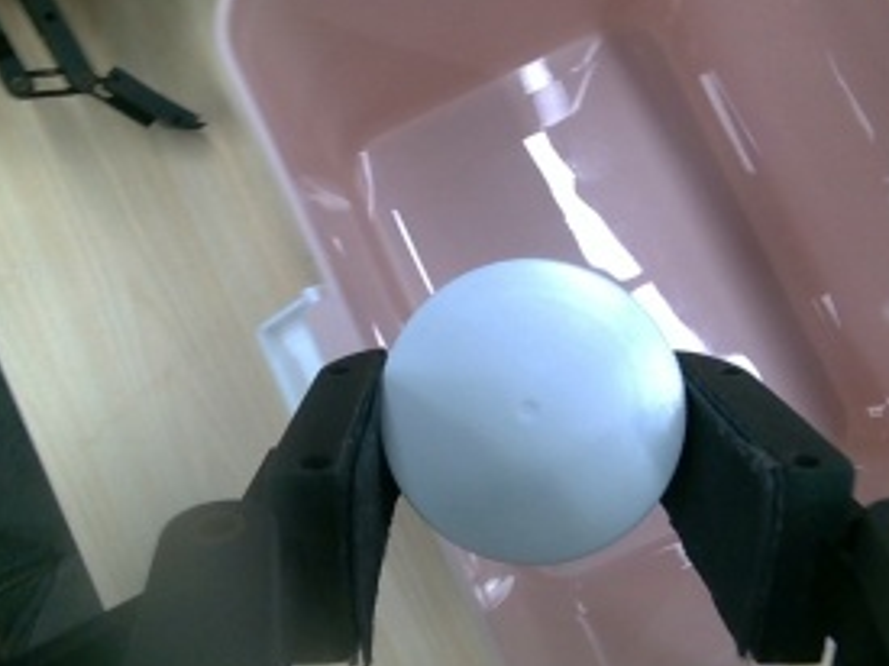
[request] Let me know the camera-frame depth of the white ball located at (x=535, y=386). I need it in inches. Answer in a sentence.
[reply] From the viewpoint of this photo, the white ball located at (x=535, y=386) is 3.2 inches away.
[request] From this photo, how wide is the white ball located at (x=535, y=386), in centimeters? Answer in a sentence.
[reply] The true width of the white ball located at (x=535, y=386) is 3.7 centimeters.
